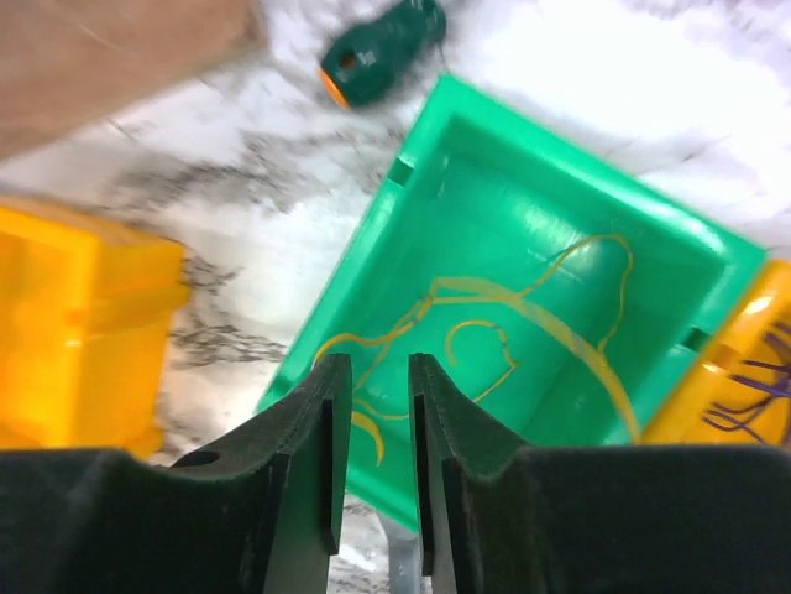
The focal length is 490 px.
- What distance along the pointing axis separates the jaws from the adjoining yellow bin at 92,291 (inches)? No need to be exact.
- 2 in
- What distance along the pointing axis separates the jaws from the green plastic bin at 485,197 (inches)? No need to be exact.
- 4 in
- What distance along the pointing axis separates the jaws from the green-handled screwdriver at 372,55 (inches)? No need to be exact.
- 5 in
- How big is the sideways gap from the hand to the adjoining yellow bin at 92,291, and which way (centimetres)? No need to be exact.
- 12 cm left
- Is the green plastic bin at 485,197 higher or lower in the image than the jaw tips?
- higher
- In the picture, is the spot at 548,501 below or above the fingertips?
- below
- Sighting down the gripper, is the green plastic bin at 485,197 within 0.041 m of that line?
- nope
